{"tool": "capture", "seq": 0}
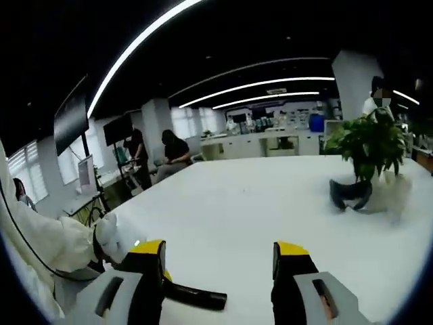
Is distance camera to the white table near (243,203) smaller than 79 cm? Yes
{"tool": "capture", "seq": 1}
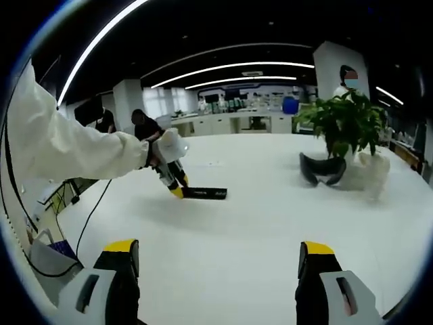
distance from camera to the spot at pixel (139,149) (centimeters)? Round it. 31 cm
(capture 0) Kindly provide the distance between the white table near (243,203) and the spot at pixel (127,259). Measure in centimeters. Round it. 49 cm
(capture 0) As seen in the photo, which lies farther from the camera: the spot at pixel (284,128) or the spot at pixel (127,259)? The spot at pixel (284,128)
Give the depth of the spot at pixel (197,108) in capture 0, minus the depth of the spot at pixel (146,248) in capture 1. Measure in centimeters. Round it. 444 cm
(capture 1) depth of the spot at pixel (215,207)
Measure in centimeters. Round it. 37 cm
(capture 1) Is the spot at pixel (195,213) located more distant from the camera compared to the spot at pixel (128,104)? No
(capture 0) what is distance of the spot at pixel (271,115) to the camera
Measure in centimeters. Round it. 445 cm
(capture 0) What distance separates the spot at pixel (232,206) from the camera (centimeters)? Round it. 53 cm
